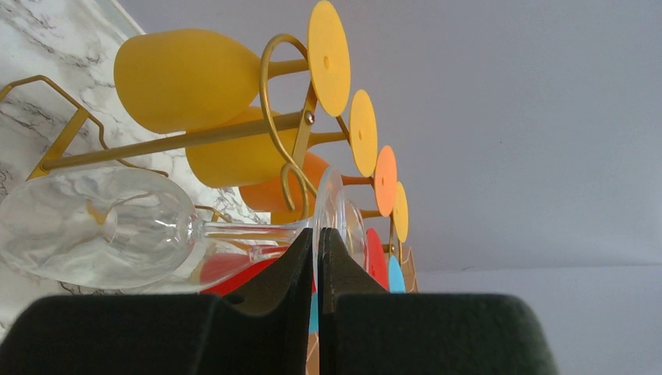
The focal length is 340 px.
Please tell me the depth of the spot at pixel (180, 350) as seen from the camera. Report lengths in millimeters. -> 30
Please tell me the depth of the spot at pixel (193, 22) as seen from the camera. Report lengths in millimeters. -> 499
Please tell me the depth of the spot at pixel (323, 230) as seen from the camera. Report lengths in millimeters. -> 138
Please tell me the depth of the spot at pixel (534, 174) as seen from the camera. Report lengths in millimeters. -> 670
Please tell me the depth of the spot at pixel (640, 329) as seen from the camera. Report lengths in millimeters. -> 875
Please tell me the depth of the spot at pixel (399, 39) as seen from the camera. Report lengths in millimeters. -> 480
